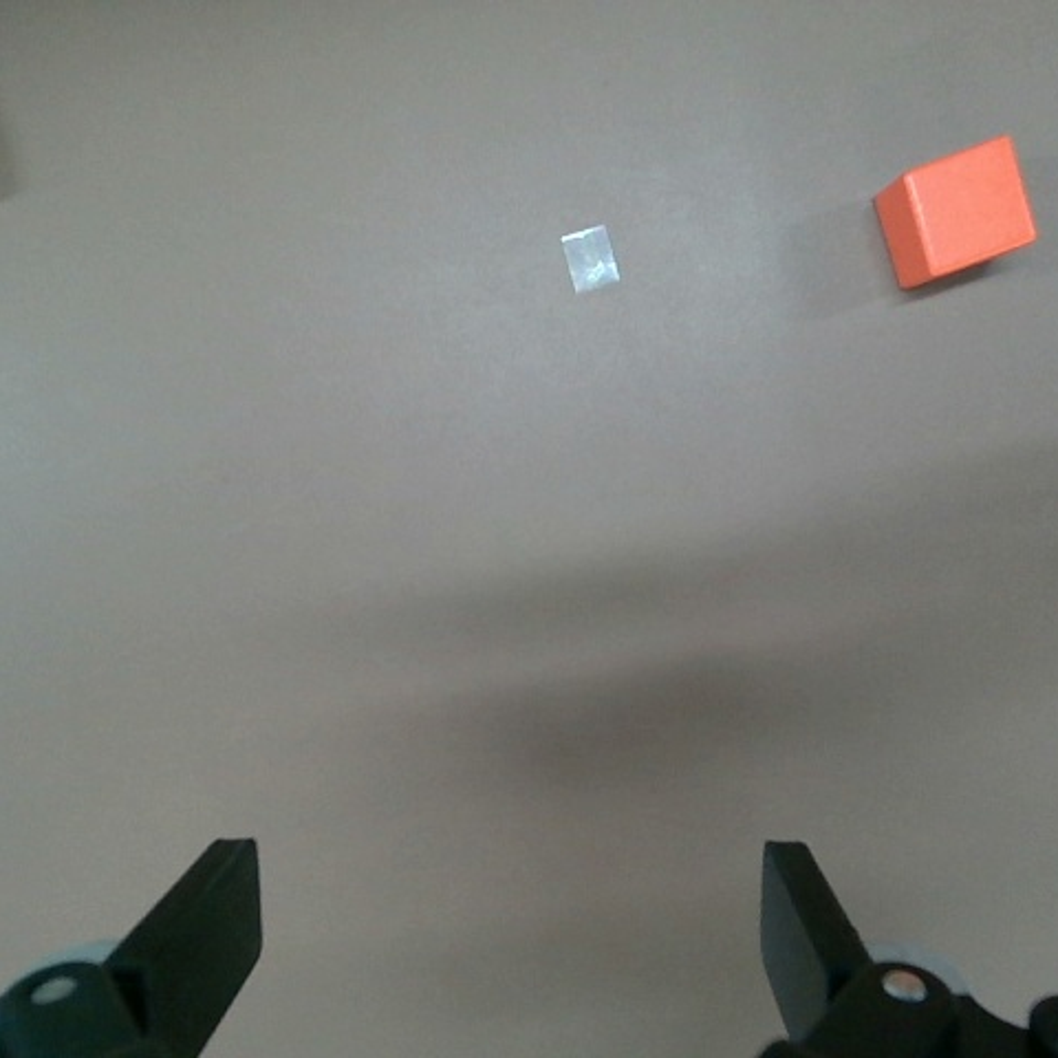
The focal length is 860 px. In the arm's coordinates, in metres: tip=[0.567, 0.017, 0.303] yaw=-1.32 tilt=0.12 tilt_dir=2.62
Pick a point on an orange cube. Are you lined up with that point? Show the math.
Orange cube: pixel (953, 210)
Spot straight below the gripper: (595, 554)
Gap right in the picture ≈ 0.167 m
Gap up in the picture ≈ 0.167 m
Picture right, in the arm's axes = (cos(yaw), sin(yaw)) = (cos(-1.32), sin(-1.32)) = (0.248, -0.969)
Picture up, in the arm's axes = (-sin(yaw), cos(yaw)) = (0.969, 0.248)
Move = gap right × picture right + gap up × picture up = 0.167 × (0.248, -0.969) + 0.167 × (0.969, 0.248) = (0.203, -0.120) m
New position = tip + move = (0.567, 0.017) + (0.203, -0.120) = (0.770, -0.103) m
Distance to move = √(0.203² + (-0.120)²) = 0.236 m
Lined up (within 0.02 m)? 0.236 ≥ 0.02, so no
